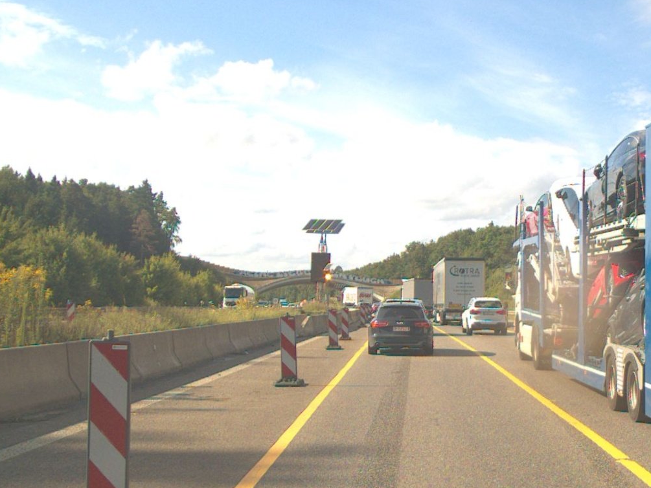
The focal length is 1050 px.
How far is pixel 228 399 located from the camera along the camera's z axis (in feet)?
53.8

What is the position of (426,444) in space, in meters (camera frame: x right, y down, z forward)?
(1.06, 2.02, 10.96)

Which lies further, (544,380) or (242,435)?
(544,380)

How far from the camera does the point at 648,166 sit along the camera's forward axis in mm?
13137

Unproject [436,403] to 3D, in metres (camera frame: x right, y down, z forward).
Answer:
(1.63, 2.25, 15.33)

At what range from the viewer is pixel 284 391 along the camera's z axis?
58.2 ft

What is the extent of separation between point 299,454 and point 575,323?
40.2ft

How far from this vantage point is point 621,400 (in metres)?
14.1

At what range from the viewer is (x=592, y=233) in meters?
16.6

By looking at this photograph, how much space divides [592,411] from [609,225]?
2.91 meters

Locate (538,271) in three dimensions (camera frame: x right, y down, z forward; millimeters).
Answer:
(4850, 587, 23563)

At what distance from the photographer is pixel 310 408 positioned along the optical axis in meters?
14.7

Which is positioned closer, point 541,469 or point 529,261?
point 541,469

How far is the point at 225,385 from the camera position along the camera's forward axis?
19022 millimetres

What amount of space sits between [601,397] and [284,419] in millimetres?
5509

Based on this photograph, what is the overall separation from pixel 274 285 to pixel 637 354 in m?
8.13

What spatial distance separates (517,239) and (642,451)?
17367mm

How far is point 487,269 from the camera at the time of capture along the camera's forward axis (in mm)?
64000

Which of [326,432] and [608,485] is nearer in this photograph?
[608,485]

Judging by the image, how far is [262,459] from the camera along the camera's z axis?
10152 mm

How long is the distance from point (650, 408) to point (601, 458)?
2.68 meters

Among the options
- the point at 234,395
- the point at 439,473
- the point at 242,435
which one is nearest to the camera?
the point at 439,473

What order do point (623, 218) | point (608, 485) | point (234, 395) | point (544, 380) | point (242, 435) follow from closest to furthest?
point (608, 485)
point (242, 435)
point (623, 218)
point (234, 395)
point (544, 380)
